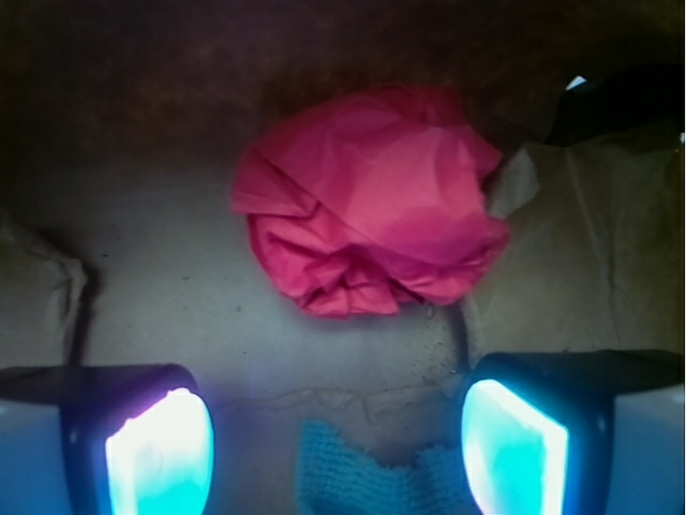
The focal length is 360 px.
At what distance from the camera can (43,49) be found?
0.234 ft

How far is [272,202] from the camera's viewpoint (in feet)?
0.224

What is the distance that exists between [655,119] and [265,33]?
113mm

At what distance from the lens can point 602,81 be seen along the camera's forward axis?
97 mm

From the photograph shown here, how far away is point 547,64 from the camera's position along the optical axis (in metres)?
0.098

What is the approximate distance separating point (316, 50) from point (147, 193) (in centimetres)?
6.3

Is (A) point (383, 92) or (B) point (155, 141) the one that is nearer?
(A) point (383, 92)

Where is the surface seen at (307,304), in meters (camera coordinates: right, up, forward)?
(-0.004, -0.009, 0.079)

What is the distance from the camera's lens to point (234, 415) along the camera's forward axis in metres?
0.092

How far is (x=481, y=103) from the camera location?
0.368 ft

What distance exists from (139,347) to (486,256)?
89mm

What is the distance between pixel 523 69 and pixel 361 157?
0.248ft

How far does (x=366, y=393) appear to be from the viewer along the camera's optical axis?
0.098 m

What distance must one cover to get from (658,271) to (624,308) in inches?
0.60

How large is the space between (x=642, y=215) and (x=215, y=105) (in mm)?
131

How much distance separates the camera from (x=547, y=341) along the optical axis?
0.340 feet

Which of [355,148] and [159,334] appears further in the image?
[159,334]

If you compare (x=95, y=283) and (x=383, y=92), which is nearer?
(x=383, y=92)

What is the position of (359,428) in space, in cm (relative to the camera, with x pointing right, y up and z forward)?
(0.9, -4.5, 9.5)

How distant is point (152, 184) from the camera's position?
0.104 meters

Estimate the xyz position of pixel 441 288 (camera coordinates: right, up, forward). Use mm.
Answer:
(23, -5, 71)
